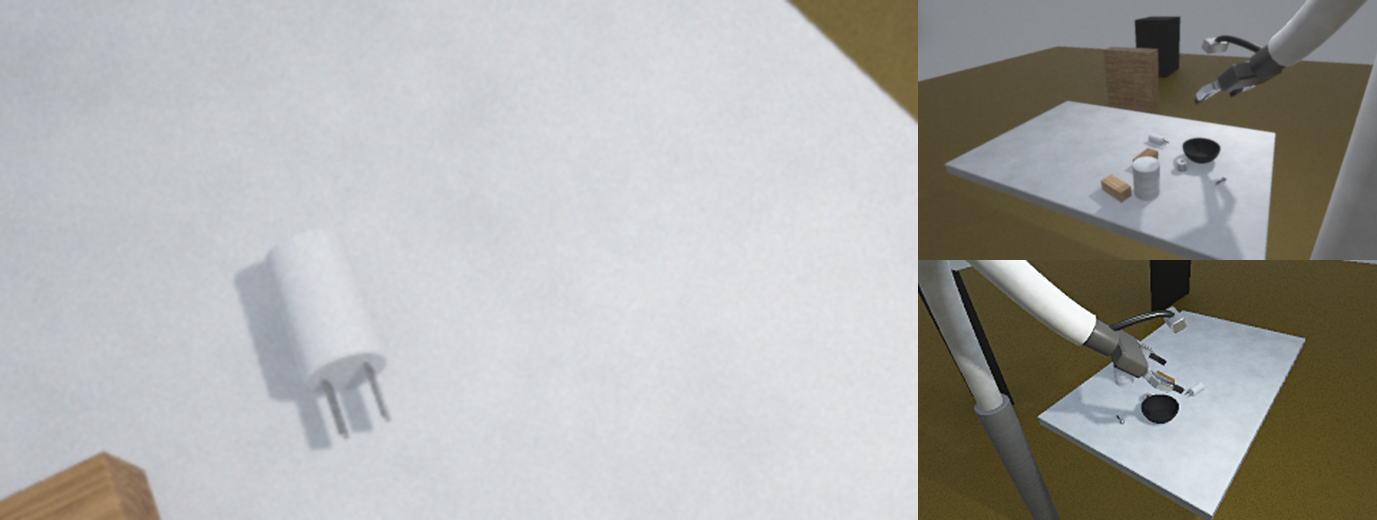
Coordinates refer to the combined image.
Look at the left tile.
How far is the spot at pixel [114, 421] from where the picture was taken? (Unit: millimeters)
About 301 millimeters.
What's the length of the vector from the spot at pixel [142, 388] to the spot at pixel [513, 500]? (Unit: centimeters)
About 12.0 centimeters.
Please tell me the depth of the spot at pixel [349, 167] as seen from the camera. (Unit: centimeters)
About 32.6 centimeters.
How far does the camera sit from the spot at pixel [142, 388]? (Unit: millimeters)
About 304 millimeters.
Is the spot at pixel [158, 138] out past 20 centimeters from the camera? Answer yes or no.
Yes.
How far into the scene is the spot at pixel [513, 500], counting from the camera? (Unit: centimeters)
About 26.7 centimeters.
